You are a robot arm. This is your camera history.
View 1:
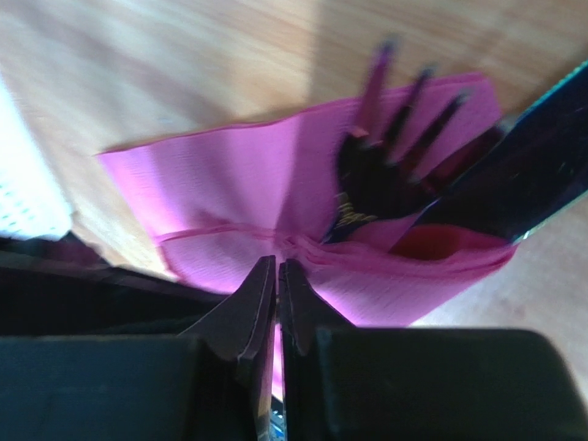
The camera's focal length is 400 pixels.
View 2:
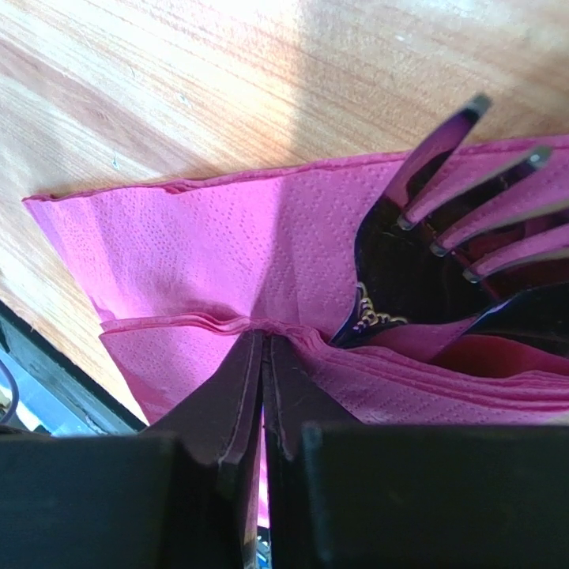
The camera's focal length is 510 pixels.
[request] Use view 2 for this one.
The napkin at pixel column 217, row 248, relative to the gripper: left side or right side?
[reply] Easy: left.
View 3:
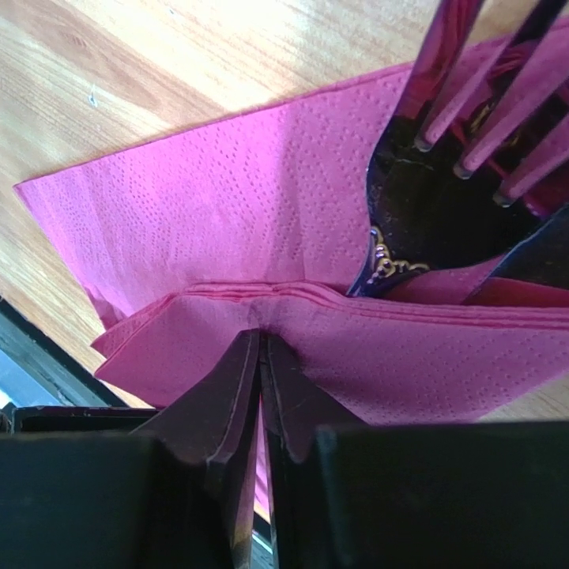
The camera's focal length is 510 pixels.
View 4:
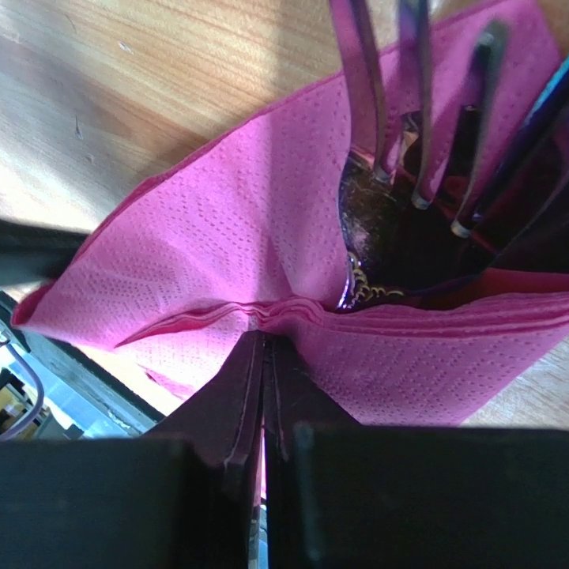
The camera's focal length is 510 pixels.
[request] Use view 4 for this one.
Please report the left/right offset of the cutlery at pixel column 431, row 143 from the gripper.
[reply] Maybe 24 mm to the right.
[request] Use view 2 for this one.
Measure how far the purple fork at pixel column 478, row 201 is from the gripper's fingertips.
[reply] Estimated at 84 mm.
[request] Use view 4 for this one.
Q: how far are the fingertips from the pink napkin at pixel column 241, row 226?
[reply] Approximately 49 mm.
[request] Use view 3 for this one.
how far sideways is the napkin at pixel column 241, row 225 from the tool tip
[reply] It comes to 5 mm to the left.
